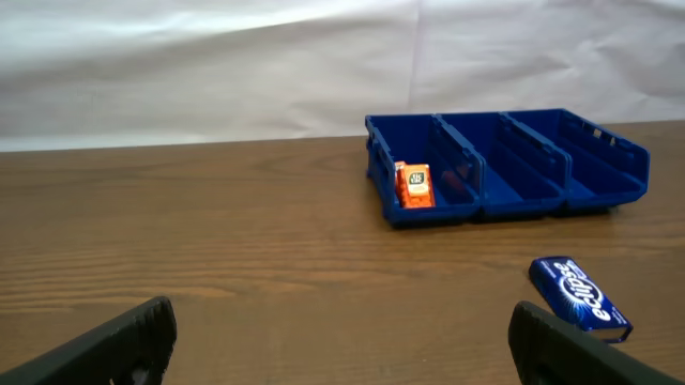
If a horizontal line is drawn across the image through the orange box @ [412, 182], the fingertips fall below it.
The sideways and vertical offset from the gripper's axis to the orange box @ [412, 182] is 7.0 cm to the right and 9.3 cm down.
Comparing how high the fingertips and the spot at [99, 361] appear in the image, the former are higher.
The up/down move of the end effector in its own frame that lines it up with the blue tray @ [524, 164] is 8.9 cm down.
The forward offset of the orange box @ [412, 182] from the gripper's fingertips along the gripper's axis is 29.8 cm.
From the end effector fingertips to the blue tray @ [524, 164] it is 42.4 cm.
